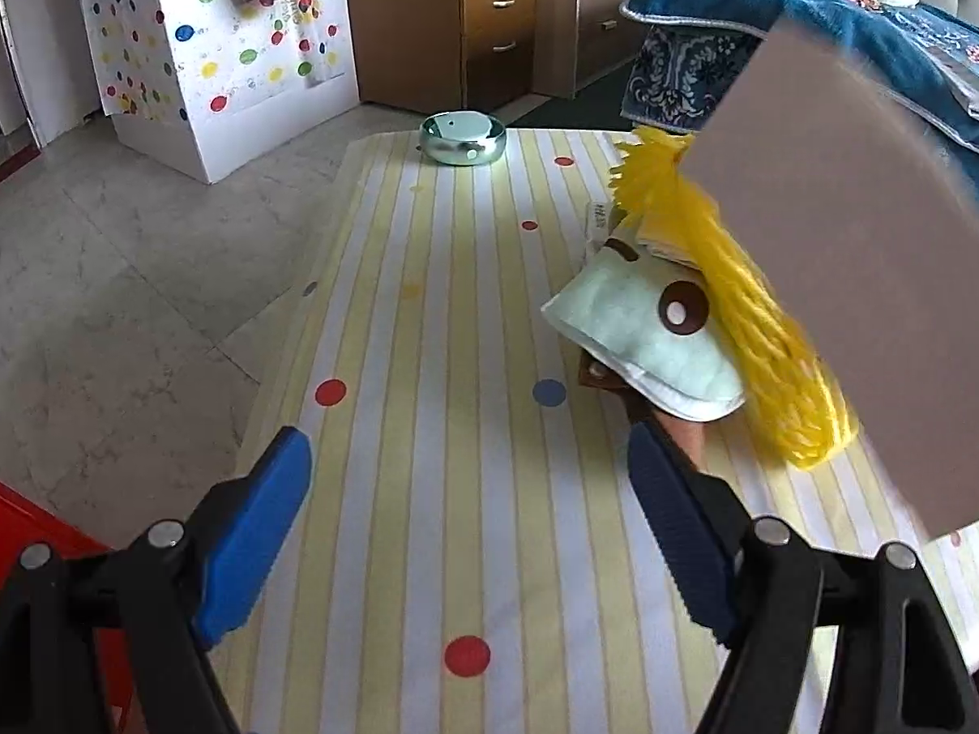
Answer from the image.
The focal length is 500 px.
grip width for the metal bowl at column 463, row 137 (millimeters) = 67
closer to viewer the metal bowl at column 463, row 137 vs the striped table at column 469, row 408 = striped table
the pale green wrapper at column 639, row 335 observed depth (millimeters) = 179
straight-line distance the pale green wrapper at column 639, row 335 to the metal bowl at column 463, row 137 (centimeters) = 23.9
